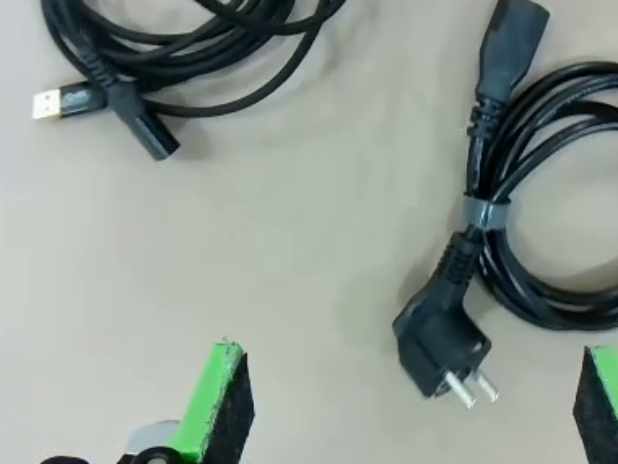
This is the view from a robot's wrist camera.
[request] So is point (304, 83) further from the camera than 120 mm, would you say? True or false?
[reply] True
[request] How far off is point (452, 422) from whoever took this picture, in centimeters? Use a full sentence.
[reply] The camera sees point (452, 422) at a depth of 28.1 cm.
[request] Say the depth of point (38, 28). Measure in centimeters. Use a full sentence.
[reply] Point (38, 28) sits 23.7 cm from the camera.
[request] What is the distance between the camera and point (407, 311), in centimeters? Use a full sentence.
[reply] Point (407, 311) lies at roughly 24.9 cm from the camera.
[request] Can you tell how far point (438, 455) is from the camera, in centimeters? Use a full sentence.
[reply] Looking through the camera, point (438, 455) is about 28.6 cm away.
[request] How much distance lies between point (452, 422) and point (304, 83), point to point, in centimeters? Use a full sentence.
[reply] Between point (452, 422) and point (304, 83), the distance is 17.8 cm.
